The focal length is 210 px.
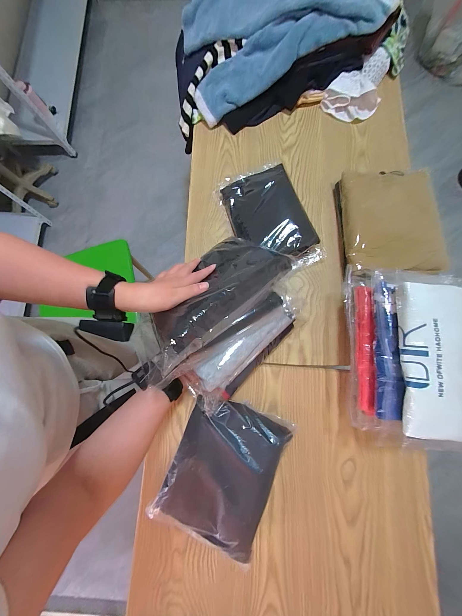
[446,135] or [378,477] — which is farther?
[446,135]

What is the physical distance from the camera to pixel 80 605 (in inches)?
40.85

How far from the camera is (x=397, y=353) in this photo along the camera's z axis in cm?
34.5

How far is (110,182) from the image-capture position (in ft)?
4.965

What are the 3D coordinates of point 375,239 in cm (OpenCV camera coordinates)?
(33.1, -15.6, 48.3)

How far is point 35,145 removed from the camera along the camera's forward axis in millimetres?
1402

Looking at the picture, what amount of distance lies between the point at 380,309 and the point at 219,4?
0.884m

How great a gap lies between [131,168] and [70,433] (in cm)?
175.9

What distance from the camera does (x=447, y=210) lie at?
4.620ft

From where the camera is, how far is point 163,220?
1.413 m

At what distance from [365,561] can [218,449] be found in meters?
0.371

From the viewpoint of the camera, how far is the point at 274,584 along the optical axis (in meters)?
0.408

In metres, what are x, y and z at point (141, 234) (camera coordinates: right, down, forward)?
(-0.606, -0.501, 1.436)

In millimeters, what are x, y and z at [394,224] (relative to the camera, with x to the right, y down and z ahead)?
(376, -194, 486)

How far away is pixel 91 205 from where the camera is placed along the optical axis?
148.6cm

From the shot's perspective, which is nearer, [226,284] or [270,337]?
[226,284]

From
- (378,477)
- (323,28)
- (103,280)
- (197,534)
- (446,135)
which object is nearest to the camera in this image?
(103,280)

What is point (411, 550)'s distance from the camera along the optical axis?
41.3cm

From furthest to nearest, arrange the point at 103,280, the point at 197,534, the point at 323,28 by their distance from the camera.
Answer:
the point at 323,28
the point at 197,534
the point at 103,280

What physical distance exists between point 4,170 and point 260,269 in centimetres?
178.2

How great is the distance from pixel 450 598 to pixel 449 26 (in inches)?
128.33

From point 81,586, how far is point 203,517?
1.417 meters

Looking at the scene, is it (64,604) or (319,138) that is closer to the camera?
(319,138)
